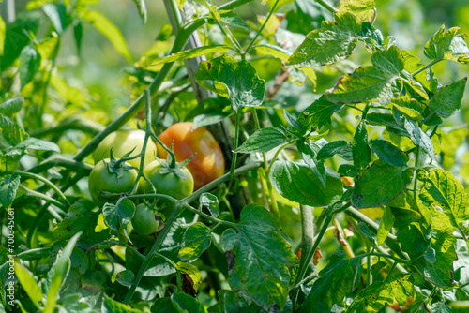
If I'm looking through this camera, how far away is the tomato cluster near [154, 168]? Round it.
55 centimeters.

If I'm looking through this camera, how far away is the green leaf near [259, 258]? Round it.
48 centimeters.

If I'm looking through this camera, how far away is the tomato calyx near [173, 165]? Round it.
54 centimeters.

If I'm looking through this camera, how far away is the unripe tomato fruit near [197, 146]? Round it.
63 centimeters.

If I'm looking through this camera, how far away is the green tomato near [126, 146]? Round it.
60 centimeters.

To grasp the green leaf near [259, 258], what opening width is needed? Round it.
5 centimeters.

